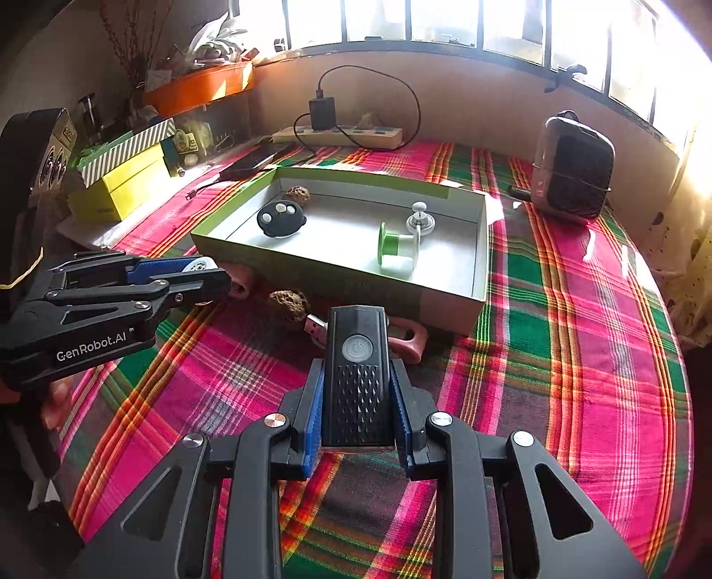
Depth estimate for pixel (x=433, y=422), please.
76 mm

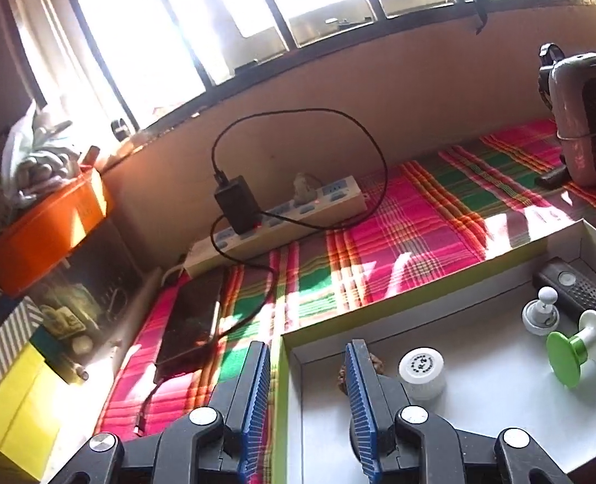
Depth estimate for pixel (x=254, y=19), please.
475 mm

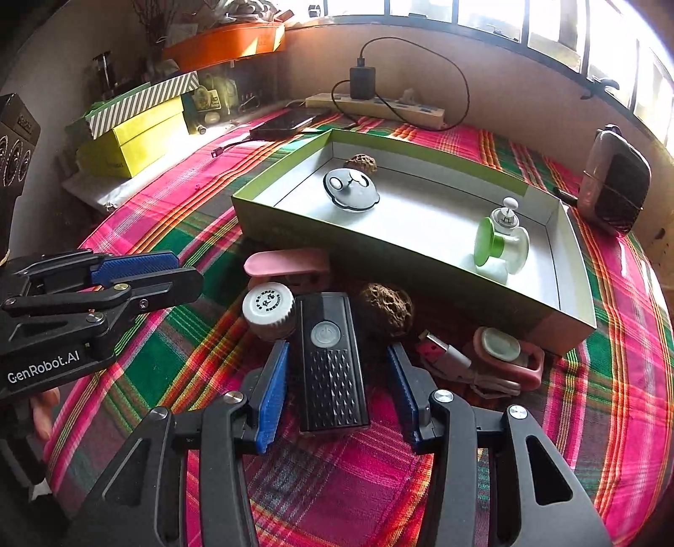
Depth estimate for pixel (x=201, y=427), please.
64 mm

